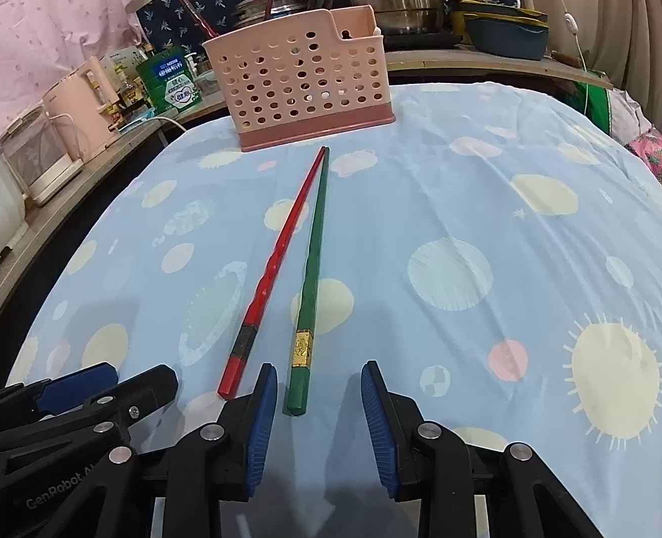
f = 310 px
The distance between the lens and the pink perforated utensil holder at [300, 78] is 0.286 meters.
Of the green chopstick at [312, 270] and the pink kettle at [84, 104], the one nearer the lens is the green chopstick.
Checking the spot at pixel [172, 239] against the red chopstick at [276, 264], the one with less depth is the red chopstick at [276, 264].
